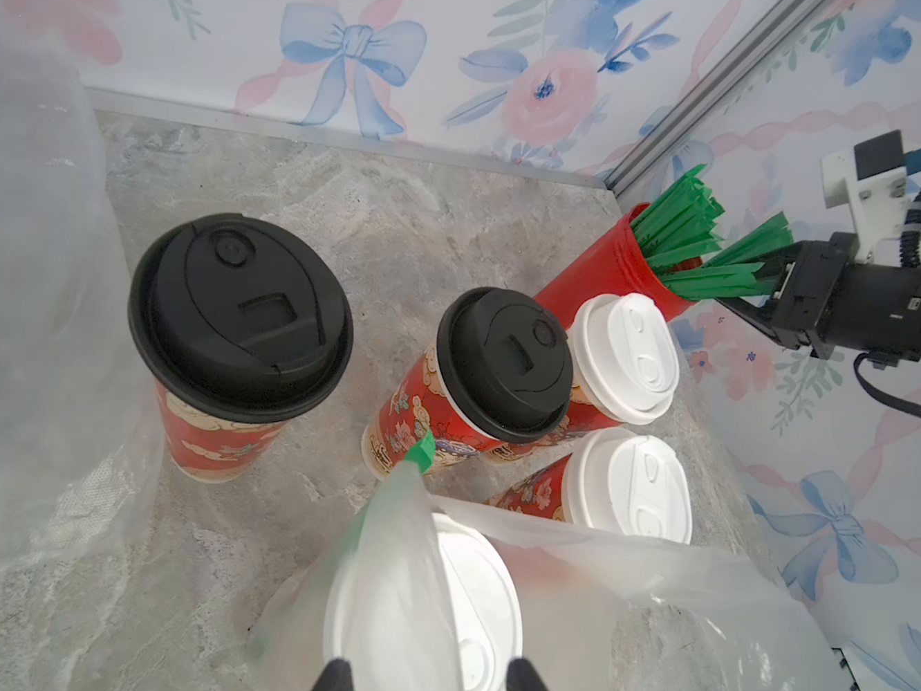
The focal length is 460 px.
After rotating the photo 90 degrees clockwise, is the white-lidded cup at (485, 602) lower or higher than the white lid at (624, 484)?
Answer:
Higher.
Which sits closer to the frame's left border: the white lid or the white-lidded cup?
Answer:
The white-lidded cup.
